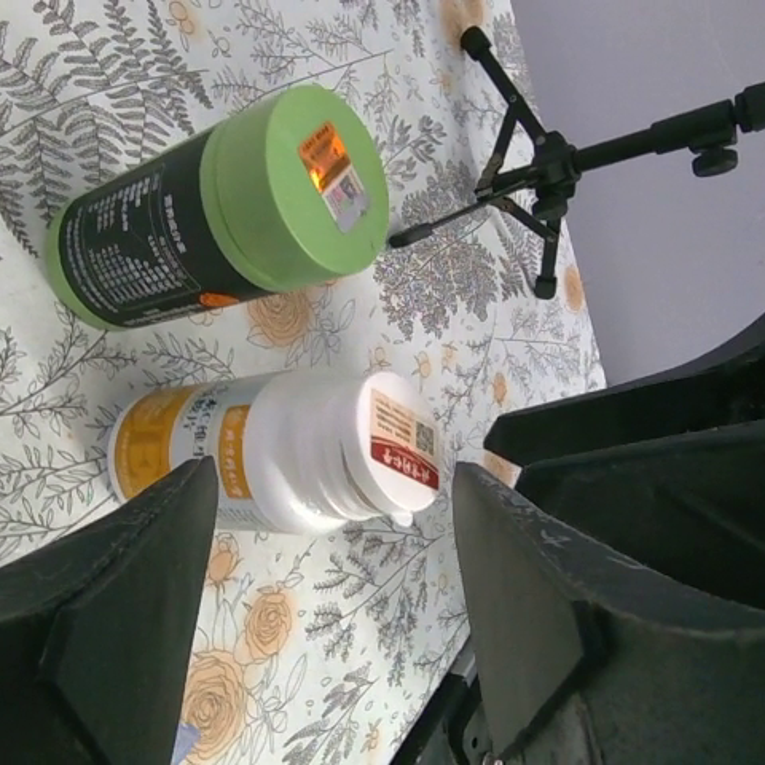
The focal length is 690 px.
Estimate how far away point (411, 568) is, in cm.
37.3
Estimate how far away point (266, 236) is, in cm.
16.8
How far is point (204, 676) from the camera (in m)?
0.26
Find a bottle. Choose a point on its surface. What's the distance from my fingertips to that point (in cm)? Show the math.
Where the fingertips would meet: pixel (331, 476), depth: about 14.9 cm
Bottle: pixel (321, 439), depth: about 17.8 cm
Forward = object depth - fingertip depth = 17.8 - 14.9 = 2.9 cm
Right of the fingertips: about -0.3 cm
Down from the fingertips: about -0.6 cm
Total distance = sqrt(forward^2 + right^2 + down^2) = sqrt(2.9^2 + (-0.3)^2 + (-0.6)^2) = 3.0 cm
